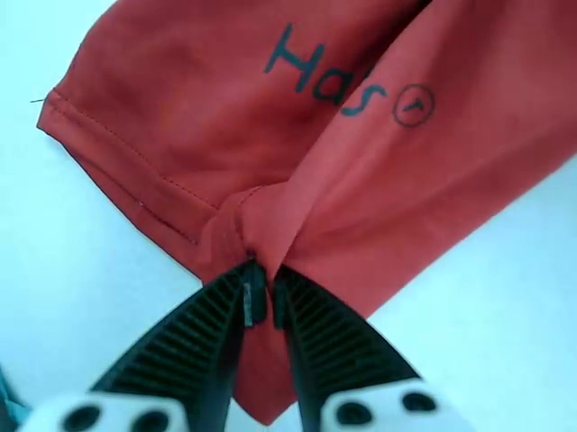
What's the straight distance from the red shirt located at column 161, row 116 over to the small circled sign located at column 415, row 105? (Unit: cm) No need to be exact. 10
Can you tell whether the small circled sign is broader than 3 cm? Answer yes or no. No.
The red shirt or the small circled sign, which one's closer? small circled sign
